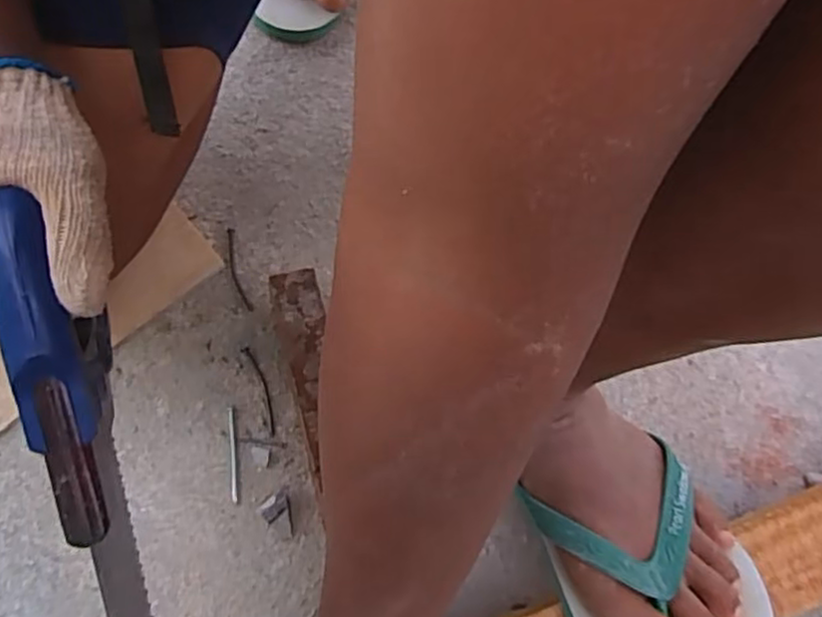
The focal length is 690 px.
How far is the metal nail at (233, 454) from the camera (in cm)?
53.4
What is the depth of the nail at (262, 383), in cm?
55.0
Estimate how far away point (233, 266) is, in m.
0.581
